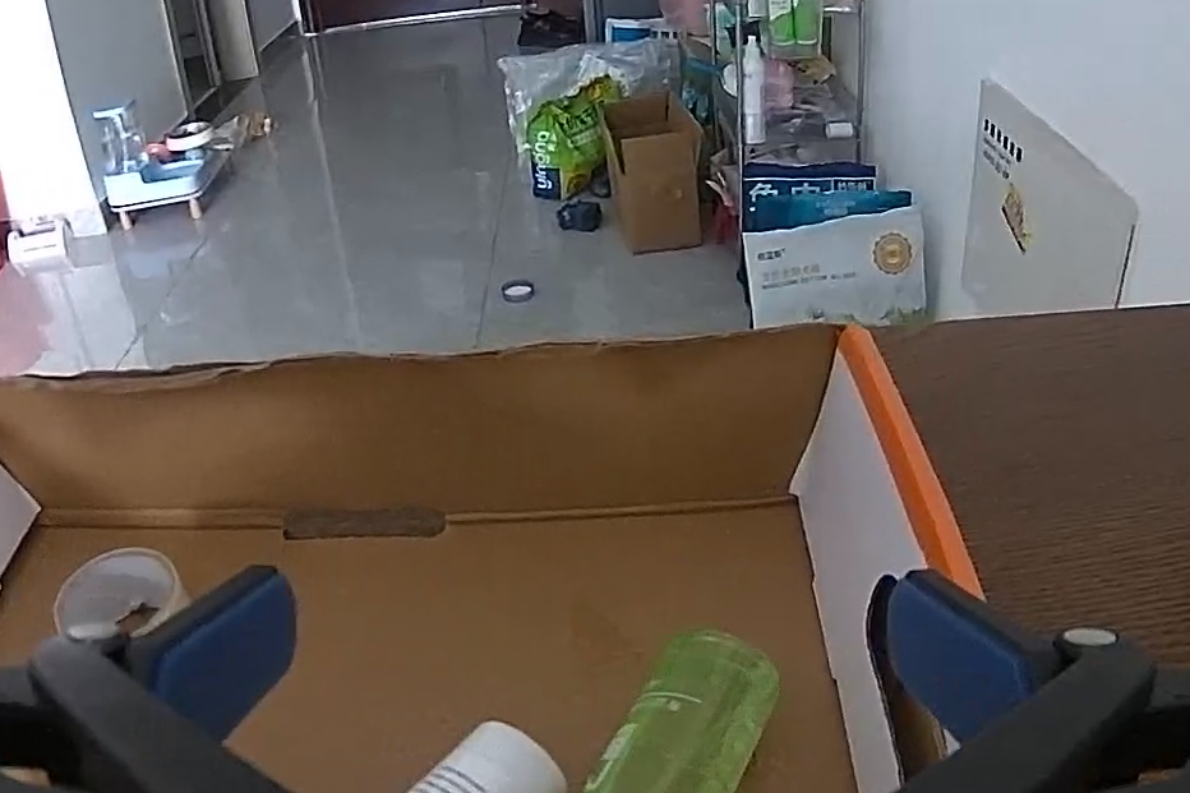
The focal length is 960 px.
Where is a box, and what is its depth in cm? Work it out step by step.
Pixel: (653, 137)
Endpoints: (611, 179), (698, 166)
Apparent size = sqrt((698 - 611)**2 + (179 - 166)**2) = 88 px
True size ~ 18.9 cm
Distance = focal length * true size / apparent size = 960 * 18.9 / 88 = 206.2 cm
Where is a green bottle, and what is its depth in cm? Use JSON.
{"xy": [667, 777], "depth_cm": 19.5}
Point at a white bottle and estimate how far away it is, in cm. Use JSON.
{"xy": [752, 51], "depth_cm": 170.7}
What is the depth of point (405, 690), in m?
0.258
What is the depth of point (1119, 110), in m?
0.862
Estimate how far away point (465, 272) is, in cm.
213.7
